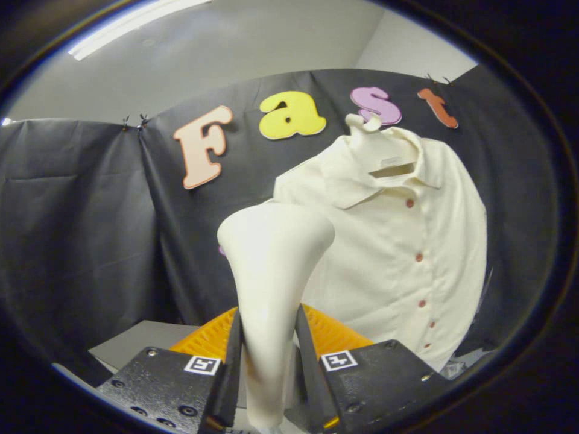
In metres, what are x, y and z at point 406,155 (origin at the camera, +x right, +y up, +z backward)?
(0.209, 0.126, -0.291)

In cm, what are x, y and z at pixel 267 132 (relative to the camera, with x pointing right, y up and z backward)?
(-6.9, 33.4, -62.2)

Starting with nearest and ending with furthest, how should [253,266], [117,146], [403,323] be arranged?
[253,266], [403,323], [117,146]

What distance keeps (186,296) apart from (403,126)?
3.624ft

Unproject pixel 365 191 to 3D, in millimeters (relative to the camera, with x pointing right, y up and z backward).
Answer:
(111, 42, -270)

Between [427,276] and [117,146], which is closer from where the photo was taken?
[427,276]

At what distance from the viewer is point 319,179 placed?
29.3 centimetres

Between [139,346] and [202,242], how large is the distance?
0.459m

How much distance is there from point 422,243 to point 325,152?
8.94 inches

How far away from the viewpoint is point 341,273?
0.262m

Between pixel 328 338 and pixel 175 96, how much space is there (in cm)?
112.0

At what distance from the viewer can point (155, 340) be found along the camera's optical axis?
318mm

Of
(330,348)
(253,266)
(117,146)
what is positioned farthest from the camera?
(117,146)

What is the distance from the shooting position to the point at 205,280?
0.636 metres

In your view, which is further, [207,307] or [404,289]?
[207,307]

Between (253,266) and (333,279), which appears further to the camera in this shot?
(333,279)

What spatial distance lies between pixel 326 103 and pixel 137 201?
0.819 metres

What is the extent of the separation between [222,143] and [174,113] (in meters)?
0.340

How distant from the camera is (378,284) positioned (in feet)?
0.836

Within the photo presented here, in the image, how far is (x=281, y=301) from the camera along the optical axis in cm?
12.0

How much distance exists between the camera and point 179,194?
62.9cm

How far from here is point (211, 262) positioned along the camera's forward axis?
63.7cm

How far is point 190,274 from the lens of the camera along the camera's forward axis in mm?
629
